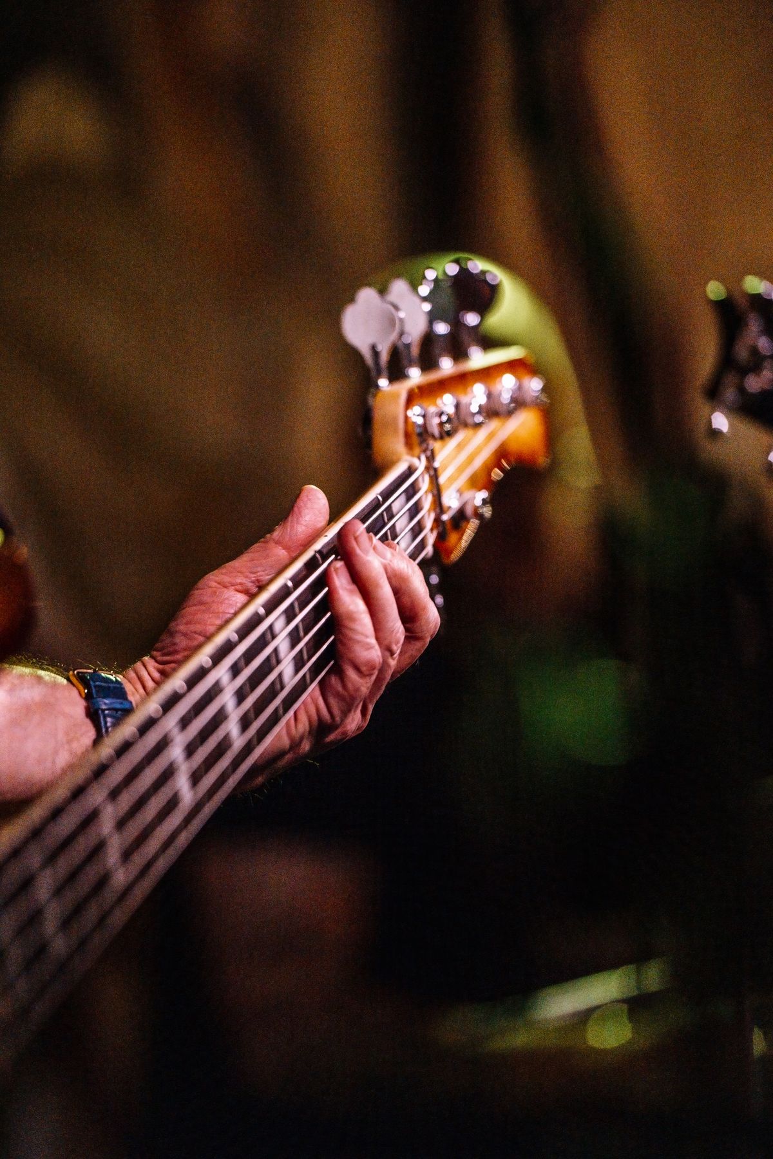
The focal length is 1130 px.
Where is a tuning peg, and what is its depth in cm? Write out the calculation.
Pixel: (371, 330)
Edges: (364, 286), (382, 386)
Span in pixels = √((382 - 364)² + (386 - 286)²) = 102 px
Physical span ≈ 5.3 cm
Depth = focal length · physical span / span in pixels = 1130 · 5.3 / 102 = 58.7 cm
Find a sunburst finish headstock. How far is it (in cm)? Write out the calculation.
Pixel: (449, 395)
Edges: (426, 270), (478, 525)
Span in pixels = √((478 - 426)² + (525 - 270)²) = 260 px
Physical span ≈ 14.5 cm
Depth = focal length · physical span / span in pixels = 1130 · 14.5 / 260 = 63.0 cm
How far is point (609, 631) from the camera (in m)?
0.838
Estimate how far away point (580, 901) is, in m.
0.834
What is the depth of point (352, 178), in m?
0.783
